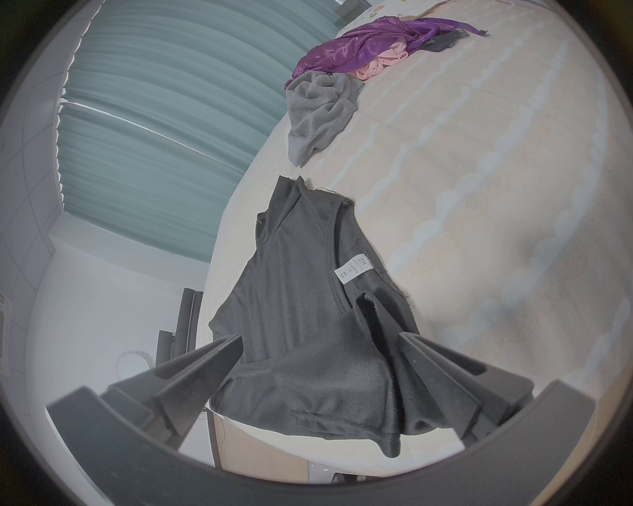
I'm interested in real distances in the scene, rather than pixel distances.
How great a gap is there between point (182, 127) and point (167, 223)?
4.011ft

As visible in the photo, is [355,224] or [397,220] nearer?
[397,220]

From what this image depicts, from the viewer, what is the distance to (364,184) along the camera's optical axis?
7.54 inches

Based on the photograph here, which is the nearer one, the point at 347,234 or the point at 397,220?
the point at 397,220

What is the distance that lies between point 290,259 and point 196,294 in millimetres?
2507

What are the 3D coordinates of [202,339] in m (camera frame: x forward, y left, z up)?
(0.651, 0.531, -0.405)

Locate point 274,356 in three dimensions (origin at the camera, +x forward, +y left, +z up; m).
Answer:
(0.213, 0.058, -0.145)

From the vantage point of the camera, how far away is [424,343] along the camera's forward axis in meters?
0.07

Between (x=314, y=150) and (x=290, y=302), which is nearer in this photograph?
(x=290, y=302)

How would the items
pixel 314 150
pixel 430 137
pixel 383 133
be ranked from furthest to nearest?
pixel 314 150, pixel 383 133, pixel 430 137

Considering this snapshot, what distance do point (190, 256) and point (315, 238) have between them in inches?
110.47

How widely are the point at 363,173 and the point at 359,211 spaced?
5.6 centimetres

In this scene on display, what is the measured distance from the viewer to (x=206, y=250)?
7.411ft

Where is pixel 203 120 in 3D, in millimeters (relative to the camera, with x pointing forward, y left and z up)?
(1035, 939, 1107)

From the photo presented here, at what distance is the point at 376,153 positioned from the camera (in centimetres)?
18.9

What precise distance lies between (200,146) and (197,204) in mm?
682

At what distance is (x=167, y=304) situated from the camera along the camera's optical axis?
1.76 m

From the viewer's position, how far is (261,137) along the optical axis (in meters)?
1.29

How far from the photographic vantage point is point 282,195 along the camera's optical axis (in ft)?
1.06

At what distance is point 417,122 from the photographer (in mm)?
152

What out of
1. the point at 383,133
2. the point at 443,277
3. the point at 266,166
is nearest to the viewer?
the point at 443,277

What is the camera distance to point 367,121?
8.63 inches

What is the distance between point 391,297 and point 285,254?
0.19 meters
